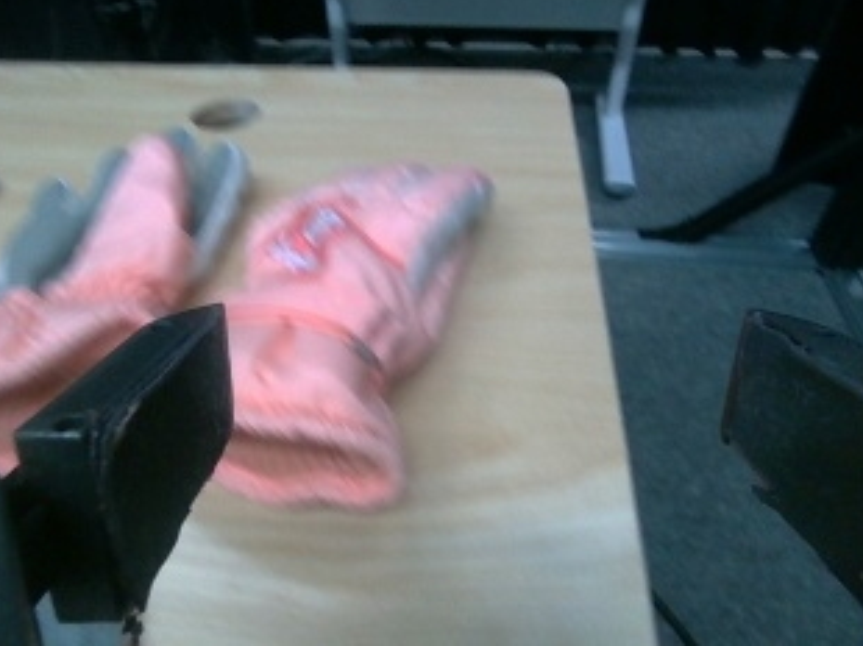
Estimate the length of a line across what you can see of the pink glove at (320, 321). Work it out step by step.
Actual size ~ 7.8 cm
Opposite edges: (233, 294), (427, 354)
Apparent size = sqrt((427 - 233)**2 + (354 - 294)**2) = 203 px
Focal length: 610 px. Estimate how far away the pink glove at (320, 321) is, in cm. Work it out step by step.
Depth = focal length * actual size / apparent size = 610 * 7.8 / 203 = 23.4 cm
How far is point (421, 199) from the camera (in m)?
0.27
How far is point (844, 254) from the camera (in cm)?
117.1
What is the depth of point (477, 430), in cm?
23.9
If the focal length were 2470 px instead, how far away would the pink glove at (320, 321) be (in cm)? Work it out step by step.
Depth = focal length * actual size / apparent size = 2470 * 7.8 / 203 = 94.9 cm
